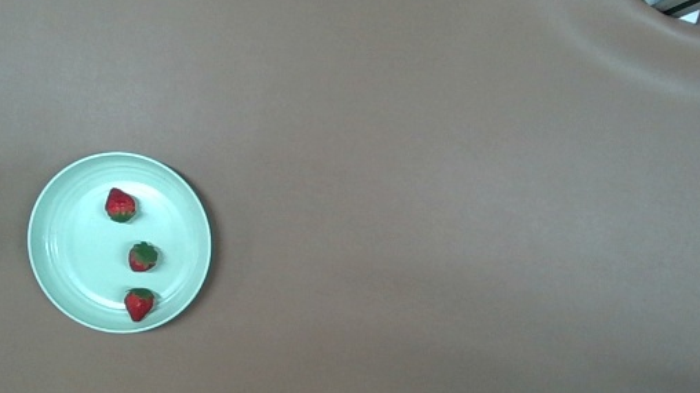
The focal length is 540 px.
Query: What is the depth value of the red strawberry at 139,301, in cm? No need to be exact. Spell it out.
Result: fifty-eight centimetres
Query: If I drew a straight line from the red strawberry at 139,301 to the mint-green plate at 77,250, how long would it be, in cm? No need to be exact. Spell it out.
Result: ten centimetres
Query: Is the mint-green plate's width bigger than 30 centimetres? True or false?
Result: false
